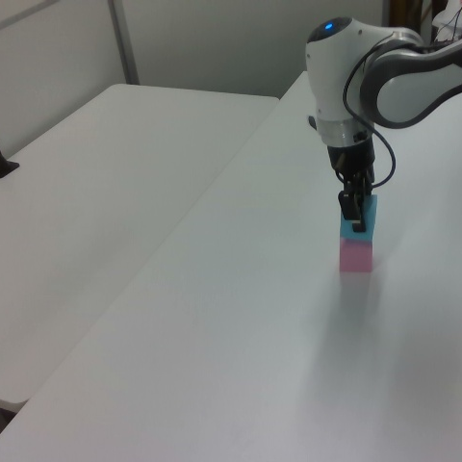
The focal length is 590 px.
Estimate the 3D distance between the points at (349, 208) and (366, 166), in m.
0.073
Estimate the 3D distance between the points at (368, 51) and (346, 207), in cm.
25.2
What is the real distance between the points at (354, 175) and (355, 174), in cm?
0.7
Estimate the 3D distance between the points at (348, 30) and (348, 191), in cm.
25.5
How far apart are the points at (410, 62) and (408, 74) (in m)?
0.017
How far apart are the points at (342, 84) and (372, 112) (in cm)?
8.3
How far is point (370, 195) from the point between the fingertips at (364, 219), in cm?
4.5
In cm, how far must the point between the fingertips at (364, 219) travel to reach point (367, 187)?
6.1
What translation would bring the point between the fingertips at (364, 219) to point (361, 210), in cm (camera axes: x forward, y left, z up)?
-6.2, 1.5, 1.5
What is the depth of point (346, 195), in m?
0.957
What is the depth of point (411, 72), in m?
0.763
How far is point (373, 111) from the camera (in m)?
0.801
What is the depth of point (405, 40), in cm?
82.8
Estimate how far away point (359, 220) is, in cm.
101.2
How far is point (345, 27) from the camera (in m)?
0.832
